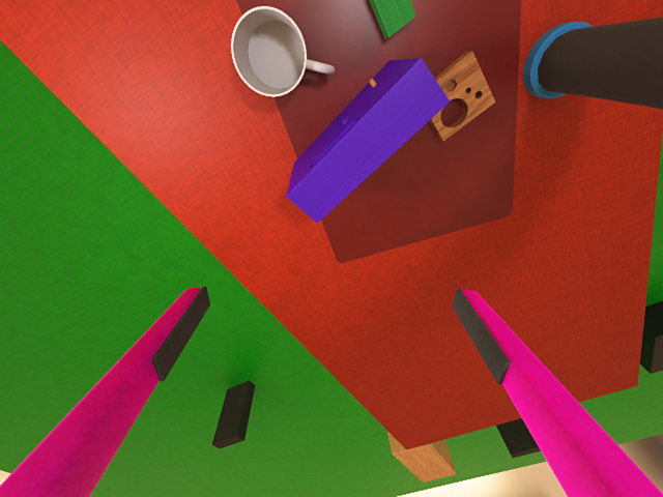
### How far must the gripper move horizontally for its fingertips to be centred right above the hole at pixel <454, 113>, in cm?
20.2 cm.

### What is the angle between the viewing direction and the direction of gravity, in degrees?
33 deg.

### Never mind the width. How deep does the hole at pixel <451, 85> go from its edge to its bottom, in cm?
0.8 cm.

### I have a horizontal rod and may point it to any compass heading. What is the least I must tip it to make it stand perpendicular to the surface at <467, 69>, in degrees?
90 deg.

